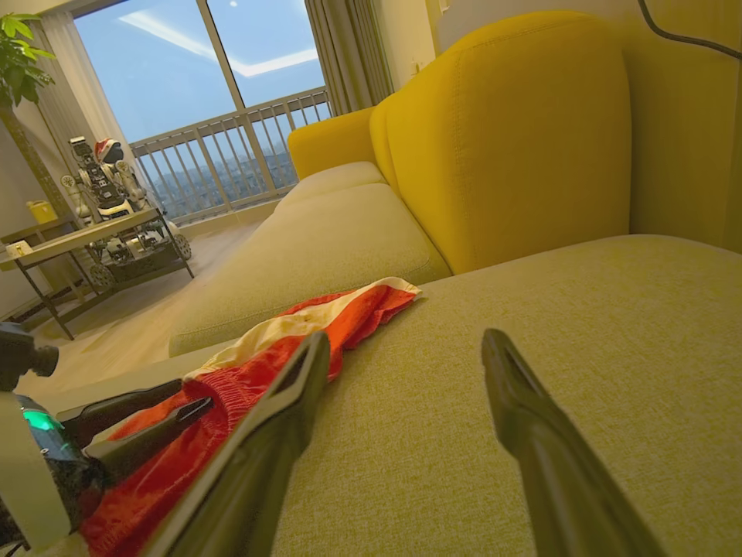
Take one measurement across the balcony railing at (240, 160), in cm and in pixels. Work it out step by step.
Actual size ≈ 71.8 cm
Edges: (226, 113), (253, 202)
Size in the image = sqrt((253 - 226)^2 + (202 - 113)^2) = 93 px
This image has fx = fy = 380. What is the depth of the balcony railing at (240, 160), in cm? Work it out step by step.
Distance from the camera = focal length * actual size / size in the image = 380 * 71.8 / 93 = 293.4 cm
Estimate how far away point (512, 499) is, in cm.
21.0
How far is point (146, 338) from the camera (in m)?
1.54
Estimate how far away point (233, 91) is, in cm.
292.1
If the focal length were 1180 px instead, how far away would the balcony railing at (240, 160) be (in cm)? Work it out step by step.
Distance from the camera = focal length * actual size / size in the image = 1180 * 71.8 / 93 = 911.0 cm
